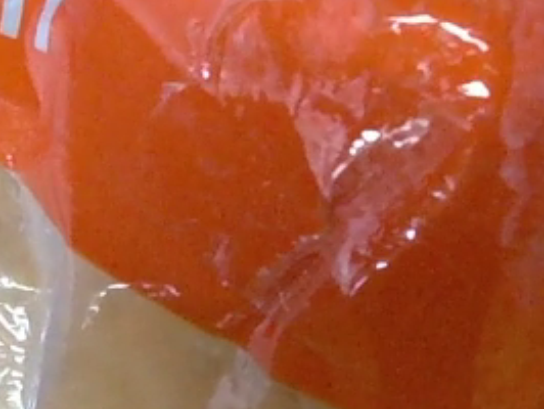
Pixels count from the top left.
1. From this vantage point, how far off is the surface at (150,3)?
From the lens, the surface at (150,3) is about 8 centimeters away.
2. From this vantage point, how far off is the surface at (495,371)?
From the lens, the surface at (495,371) is about 7 centimeters away.
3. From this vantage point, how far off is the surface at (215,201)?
From the lens, the surface at (215,201) is about 8 centimeters away.
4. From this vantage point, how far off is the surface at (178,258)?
From the lens, the surface at (178,258) is about 8 centimeters away.
